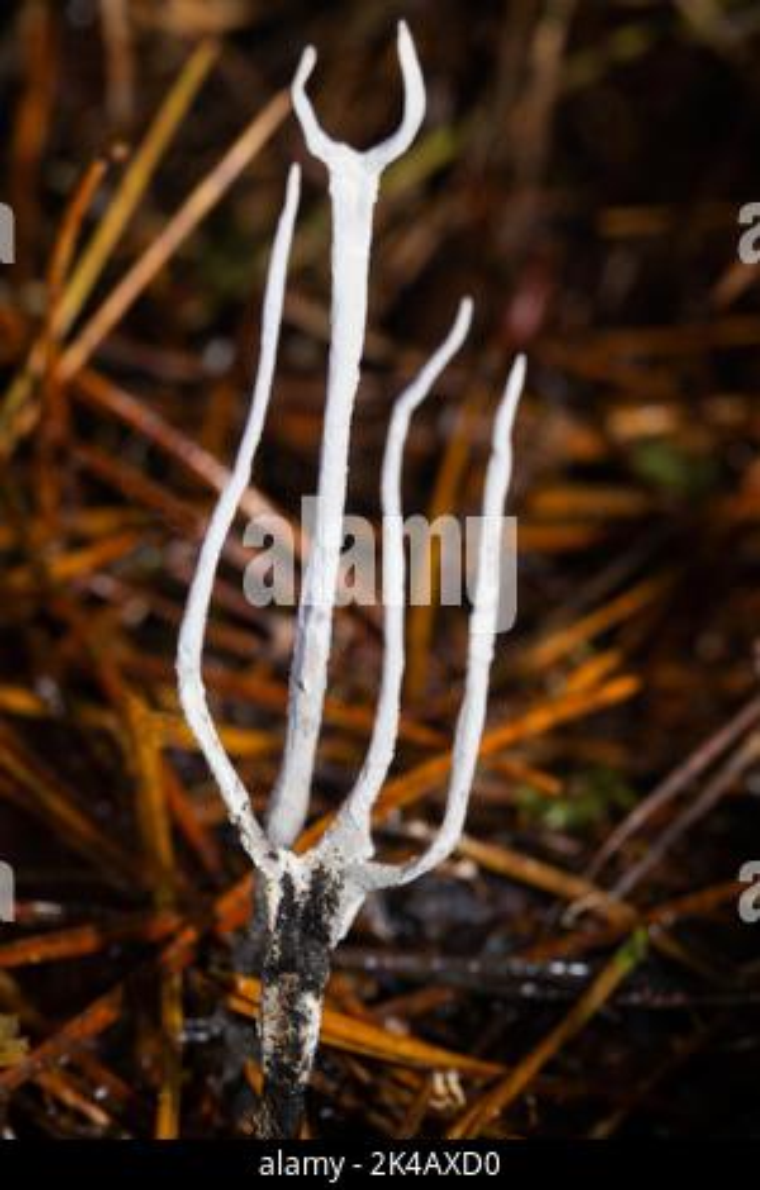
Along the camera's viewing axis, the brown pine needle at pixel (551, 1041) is 95 mm out.
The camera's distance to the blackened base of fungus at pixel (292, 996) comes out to 82 mm.
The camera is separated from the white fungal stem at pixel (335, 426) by 76 mm.
